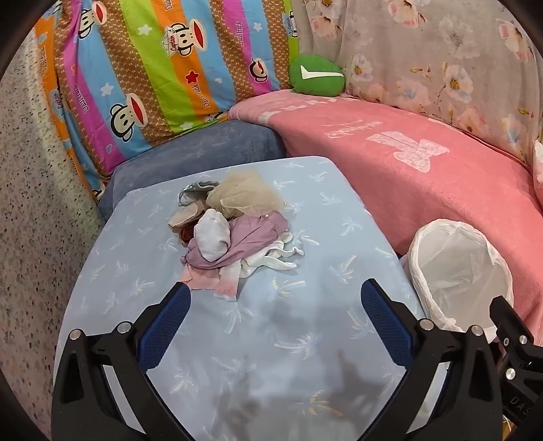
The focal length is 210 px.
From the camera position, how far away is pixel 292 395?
0.174 metres

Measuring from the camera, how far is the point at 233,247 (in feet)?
0.947

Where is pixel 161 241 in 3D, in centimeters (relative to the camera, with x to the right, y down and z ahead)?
(-23.5, 4.1, 37.9)

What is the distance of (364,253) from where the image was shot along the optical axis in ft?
1.024

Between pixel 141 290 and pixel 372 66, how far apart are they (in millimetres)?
1344

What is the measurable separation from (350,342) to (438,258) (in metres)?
0.312

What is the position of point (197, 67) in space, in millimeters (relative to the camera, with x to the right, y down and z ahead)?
(-377, -742, 747)

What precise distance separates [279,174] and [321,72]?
985mm

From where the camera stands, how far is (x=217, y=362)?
0.681 ft

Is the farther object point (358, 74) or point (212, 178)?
point (358, 74)

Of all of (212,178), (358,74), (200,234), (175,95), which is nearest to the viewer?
(200,234)

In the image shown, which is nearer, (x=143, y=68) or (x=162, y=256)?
(x=162, y=256)

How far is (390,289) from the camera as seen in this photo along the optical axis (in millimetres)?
257

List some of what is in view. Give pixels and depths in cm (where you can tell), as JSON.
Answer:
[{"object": "white liner", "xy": [462, 271]}, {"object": "floral sheet", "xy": [441, 51]}, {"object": "green cushion", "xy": [316, 75], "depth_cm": 103.1}, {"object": "striped cartoon sheet", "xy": [153, 68], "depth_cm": 61.5}, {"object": "pink blanket", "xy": [424, 176], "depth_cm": 38.8}, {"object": "light blue table", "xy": [238, 339], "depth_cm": 23.2}]

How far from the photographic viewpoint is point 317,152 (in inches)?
25.13

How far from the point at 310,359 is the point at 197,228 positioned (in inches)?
8.88

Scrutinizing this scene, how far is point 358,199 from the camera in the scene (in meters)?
0.417

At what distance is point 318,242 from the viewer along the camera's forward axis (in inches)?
13.44
